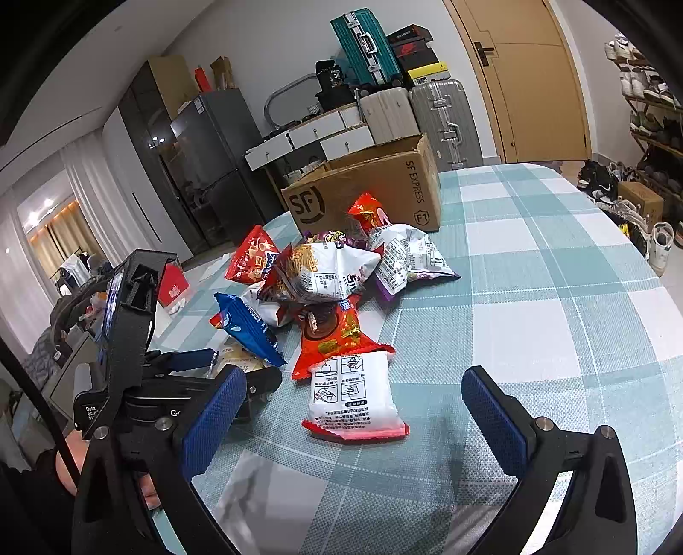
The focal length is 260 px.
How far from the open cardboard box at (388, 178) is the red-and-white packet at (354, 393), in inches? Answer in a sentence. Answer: The real-world distance between the red-and-white packet at (354, 393) and the open cardboard box at (388, 178) is approximately 9.9 inches.
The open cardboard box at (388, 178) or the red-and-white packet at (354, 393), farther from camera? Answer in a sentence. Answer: Between the open cardboard box at (388, 178) and the red-and-white packet at (354, 393), the more distant from the lens is the open cardboard box.
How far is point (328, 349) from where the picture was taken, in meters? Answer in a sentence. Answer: The estimated depth of point (328, 349) from the camera is 0.201 meters.
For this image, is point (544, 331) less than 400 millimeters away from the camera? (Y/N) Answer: Y
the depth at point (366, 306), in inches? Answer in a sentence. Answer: In camera coordinates, point (366, 306) has a depth of 10.2 inches.
